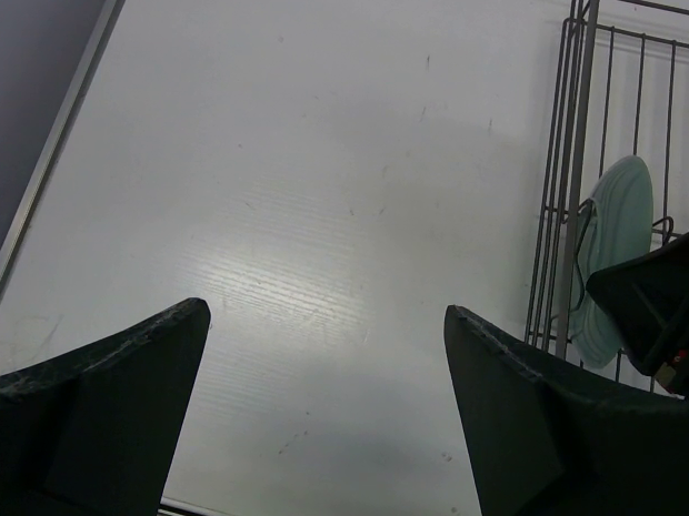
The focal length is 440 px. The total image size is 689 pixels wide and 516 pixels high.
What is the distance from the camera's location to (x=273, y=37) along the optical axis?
0.416 m

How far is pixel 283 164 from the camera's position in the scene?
0.391 metres

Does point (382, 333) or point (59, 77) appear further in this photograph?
point (59, 77)

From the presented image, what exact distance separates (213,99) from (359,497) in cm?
36.6

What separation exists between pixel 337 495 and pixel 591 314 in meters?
0.231

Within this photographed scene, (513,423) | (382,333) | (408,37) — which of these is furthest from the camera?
(408,37)

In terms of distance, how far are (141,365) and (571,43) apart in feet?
1.588

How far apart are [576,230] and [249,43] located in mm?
331

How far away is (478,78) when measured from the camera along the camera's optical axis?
0.417 metres

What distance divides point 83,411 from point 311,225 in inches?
12.10

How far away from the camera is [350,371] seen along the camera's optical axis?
35.9cm

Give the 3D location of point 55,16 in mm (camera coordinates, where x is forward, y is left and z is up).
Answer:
(405, 270, 226)

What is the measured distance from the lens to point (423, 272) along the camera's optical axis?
378mm

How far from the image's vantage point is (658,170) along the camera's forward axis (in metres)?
0.401

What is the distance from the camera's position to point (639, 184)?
0.852 ft

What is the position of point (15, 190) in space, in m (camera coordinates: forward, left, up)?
(0.383, 0.294, 0.060)

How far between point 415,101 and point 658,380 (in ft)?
0.996

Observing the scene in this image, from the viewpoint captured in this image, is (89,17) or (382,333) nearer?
(382,333)

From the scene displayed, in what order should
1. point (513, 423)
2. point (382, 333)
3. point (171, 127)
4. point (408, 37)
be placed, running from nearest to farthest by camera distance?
point (513, 423)
point (382, 333)
point (171, 127)
point (408, 37)

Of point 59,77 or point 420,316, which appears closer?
point 420,316

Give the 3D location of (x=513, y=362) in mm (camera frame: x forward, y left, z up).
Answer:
(92, -36, -22)

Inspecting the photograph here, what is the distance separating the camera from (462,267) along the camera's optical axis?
380mm

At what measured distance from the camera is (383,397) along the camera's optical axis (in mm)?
356
